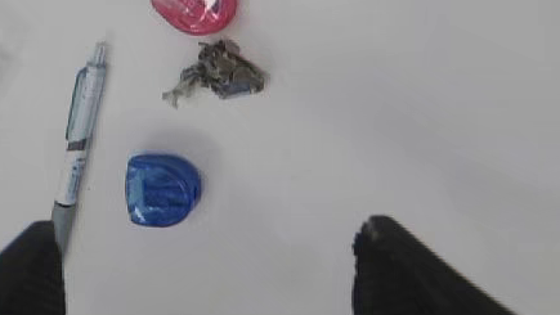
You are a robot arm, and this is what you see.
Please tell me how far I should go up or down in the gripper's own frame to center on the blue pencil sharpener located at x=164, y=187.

4.2 inches down

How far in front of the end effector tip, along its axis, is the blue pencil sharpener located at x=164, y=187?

7.5 inches

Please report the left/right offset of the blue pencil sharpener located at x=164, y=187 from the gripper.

0.7 inches left

